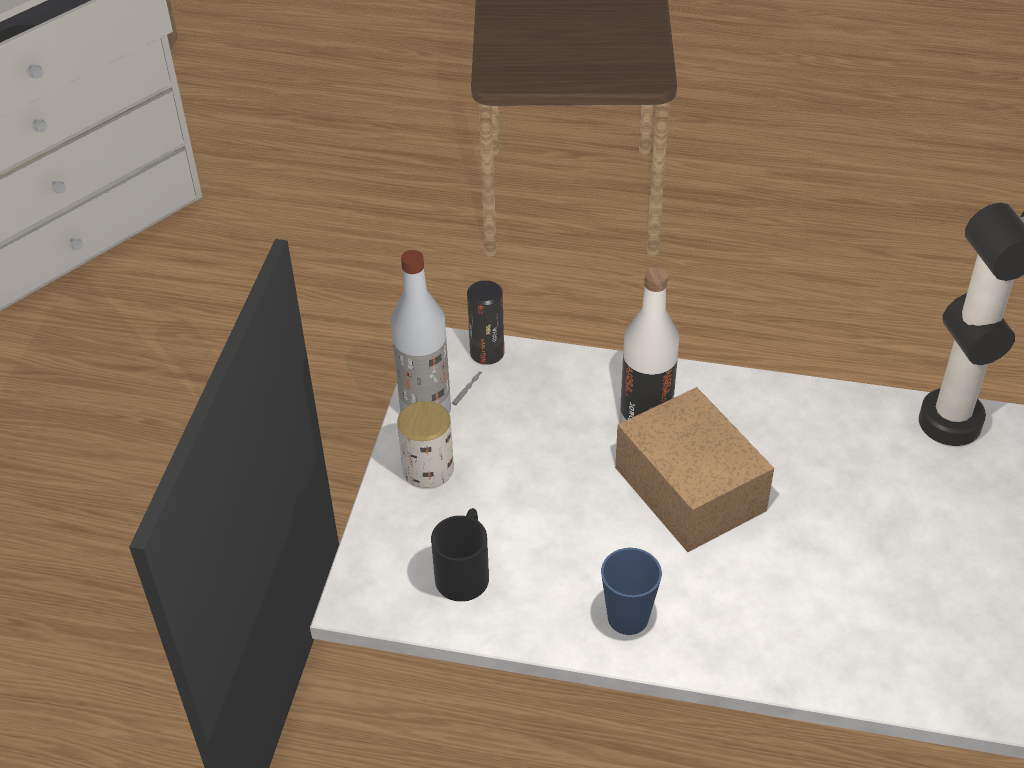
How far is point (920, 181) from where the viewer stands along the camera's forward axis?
3.62m

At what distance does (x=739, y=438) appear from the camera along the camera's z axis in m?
2.02

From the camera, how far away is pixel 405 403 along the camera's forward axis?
2152 millimetres

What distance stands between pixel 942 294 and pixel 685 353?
62.2 centimetres

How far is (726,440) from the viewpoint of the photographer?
2022 millimetres

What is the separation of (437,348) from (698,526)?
43.8 centimetres

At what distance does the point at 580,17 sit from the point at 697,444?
5.211ft

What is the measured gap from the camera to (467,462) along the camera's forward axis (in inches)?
83.74

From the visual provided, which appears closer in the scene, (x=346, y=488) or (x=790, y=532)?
(x=790, y=532)

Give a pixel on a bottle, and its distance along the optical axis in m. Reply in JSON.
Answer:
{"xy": [649, 351], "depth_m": 2.005}

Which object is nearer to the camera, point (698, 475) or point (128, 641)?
point (698, 475)

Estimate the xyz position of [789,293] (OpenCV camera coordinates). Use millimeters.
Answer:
(631, -206, 3359)

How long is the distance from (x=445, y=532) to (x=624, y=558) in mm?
241

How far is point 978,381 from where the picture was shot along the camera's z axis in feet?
6.76

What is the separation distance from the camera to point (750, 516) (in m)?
2.04

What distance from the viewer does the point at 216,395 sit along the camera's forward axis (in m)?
2.05

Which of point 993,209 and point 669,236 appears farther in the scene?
point 669,236

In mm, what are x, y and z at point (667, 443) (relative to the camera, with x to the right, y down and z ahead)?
(213, 81, 2020)
